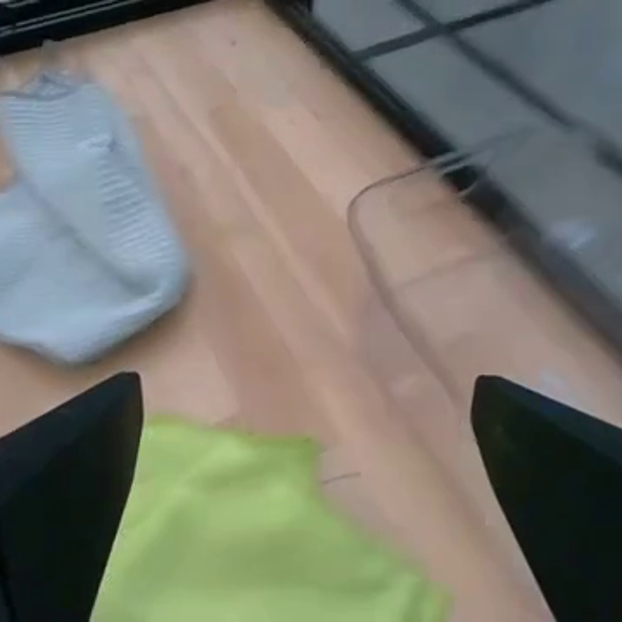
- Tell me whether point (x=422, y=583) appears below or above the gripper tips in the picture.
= Below
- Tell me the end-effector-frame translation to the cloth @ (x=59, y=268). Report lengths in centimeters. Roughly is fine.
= left: 16 / down: 6 / forward: 31
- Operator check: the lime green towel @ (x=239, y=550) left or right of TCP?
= left
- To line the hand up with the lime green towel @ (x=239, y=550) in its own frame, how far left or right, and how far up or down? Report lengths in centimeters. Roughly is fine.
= left: 2 / down: 18
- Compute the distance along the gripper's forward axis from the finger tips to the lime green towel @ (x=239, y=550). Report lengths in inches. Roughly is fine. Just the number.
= 6
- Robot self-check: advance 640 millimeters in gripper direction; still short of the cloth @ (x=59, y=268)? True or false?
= False
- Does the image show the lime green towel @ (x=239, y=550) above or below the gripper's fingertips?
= Below
